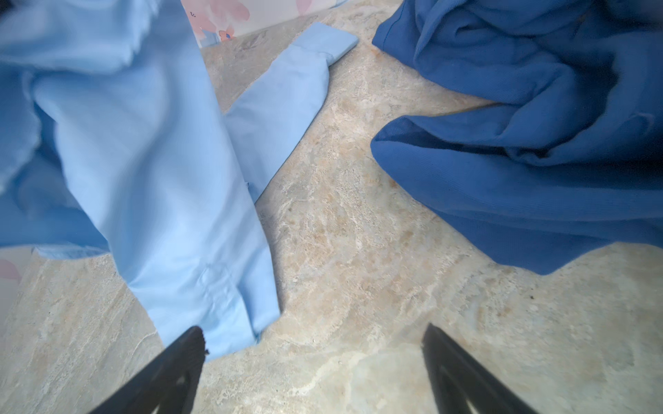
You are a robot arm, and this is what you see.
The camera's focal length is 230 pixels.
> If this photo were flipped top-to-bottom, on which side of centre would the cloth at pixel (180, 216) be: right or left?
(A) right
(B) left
B
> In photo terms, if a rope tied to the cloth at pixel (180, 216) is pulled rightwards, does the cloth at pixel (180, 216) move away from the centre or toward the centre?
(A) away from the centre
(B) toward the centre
B
